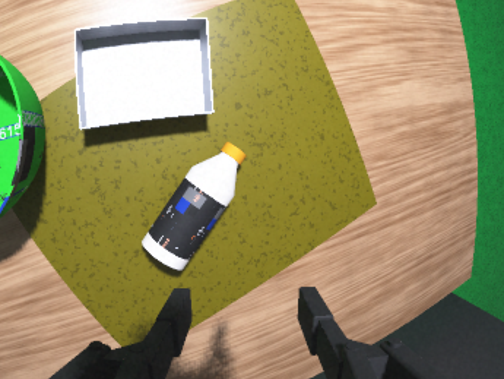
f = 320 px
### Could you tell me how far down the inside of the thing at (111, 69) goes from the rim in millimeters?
42

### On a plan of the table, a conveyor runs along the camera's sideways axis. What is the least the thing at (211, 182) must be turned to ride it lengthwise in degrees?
52

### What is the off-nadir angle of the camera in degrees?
22

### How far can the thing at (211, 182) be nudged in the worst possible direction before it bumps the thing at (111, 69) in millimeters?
39

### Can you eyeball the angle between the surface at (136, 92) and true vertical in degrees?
90

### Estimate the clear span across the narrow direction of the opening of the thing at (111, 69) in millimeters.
111

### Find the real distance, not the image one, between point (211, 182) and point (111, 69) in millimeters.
186

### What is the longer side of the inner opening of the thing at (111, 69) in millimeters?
147

